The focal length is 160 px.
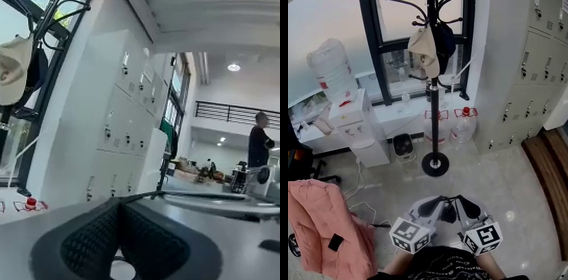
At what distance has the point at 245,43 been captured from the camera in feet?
5.53

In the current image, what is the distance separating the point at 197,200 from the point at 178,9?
244.9 centimetres

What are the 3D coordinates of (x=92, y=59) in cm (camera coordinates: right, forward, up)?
(-35.6, 107.4, 61.4)

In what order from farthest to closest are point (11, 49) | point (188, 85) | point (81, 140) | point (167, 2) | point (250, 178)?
1. point (188, 85)
2. point (250, 178)
3. point (167, 2)
4. point (81, 140)
5. point (11, 49)

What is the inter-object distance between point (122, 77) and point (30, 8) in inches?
39.09

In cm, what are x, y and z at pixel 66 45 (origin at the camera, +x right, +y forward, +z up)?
(-68.4, 122.5, 89.5)

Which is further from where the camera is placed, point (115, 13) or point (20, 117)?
point (115, 13)

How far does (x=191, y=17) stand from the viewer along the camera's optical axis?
5.894ft

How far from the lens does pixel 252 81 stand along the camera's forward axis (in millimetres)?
5957

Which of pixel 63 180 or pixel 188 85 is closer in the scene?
pixel 63 180

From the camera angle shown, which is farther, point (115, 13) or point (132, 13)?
point (132, 13)

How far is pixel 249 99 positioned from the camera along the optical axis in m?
6.02

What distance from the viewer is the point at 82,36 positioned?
1184 millimetres

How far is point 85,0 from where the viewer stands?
1.27 m

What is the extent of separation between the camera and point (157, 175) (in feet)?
6.65

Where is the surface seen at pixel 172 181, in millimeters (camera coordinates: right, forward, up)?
(971, 4630, -1215)

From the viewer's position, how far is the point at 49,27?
485mm

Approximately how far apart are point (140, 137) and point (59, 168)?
771mm

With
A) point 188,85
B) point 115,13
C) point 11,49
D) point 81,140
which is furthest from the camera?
point 188,85

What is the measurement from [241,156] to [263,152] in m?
4.19

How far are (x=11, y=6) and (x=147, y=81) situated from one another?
1.34 m

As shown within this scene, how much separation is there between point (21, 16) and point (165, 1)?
1745 millimetres

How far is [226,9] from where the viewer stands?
150.4 centimetres
